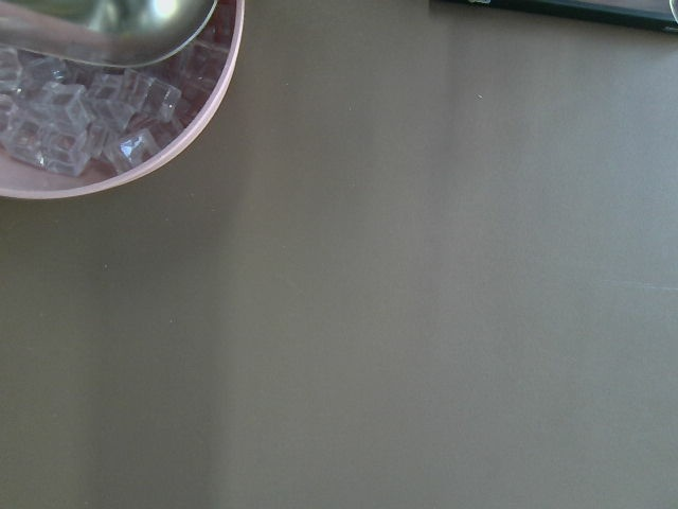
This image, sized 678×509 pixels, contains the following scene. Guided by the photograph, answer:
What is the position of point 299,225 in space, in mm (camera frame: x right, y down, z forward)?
(-29, -19, 344)

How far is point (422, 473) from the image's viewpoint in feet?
1.164

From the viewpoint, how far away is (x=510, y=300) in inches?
14.00

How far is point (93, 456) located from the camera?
0.339 m

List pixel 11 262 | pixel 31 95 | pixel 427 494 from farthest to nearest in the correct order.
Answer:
pixel 427 494, pixel 11 262, pixel 31 95

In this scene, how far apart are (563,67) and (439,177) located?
0.121 metres

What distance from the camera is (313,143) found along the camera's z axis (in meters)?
0.343

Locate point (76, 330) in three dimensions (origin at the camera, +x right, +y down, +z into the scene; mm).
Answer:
(-181, 53, 336)

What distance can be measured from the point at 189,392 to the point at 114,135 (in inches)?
7.00

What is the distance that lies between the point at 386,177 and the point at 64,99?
0.205m

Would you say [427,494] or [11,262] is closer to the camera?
[11,262]

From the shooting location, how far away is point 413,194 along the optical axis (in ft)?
1.145

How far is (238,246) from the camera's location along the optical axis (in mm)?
342

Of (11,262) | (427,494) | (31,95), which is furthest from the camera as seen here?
(427,494)

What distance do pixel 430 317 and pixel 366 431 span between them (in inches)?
3.68

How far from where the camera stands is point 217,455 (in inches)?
13.57

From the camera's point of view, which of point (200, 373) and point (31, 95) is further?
point (200, 373)

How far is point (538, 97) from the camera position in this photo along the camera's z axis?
0.353 meters

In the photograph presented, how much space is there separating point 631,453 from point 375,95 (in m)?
0.325

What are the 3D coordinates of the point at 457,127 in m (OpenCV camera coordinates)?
(0.083, -0.089, 0.350)

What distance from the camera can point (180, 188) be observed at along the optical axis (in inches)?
13.29

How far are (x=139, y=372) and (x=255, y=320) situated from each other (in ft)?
0.288
